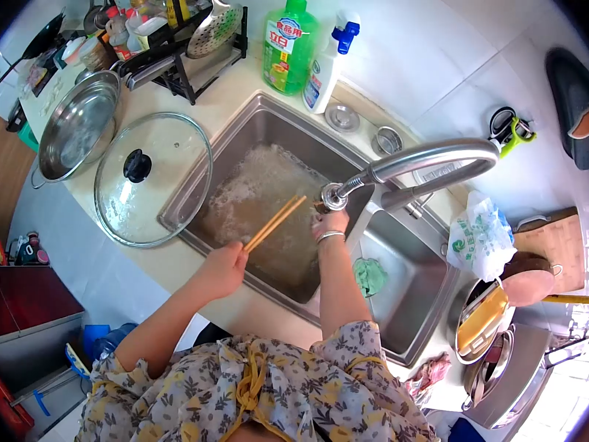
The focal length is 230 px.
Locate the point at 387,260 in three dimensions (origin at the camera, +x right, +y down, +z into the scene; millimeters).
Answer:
(303, 128, 687)

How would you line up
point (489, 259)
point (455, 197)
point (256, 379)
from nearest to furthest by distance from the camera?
point (256, 379) → point (489, 259) → point (455, 197)

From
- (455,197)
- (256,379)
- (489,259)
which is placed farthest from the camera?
(455,197)

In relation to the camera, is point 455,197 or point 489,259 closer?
point 489,259

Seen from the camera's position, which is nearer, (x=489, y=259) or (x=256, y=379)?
(x=256, y=379)

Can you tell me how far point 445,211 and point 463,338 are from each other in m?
0.35

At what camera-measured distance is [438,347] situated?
0.48m

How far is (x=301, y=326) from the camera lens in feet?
1.40

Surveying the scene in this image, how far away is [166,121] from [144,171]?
145mm

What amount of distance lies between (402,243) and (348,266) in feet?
1.24

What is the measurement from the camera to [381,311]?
2.154 ft

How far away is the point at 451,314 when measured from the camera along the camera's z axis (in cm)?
46.7

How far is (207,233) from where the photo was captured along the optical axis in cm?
58.8

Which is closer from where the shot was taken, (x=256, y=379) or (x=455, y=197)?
(x=256, y=379)

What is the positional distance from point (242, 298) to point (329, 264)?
0.18 metres

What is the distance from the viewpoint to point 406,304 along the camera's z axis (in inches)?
25.25

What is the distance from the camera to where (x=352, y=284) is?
383mm

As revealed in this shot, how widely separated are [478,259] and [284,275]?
51.3cm

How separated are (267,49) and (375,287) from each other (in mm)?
695

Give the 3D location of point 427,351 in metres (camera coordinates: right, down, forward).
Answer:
(0.373, 0.359, 0.469)

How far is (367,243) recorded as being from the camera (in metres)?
0.68

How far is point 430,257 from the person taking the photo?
663 millimetres

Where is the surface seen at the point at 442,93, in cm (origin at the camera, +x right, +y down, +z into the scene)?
(29.1, -25.3, 32.0)
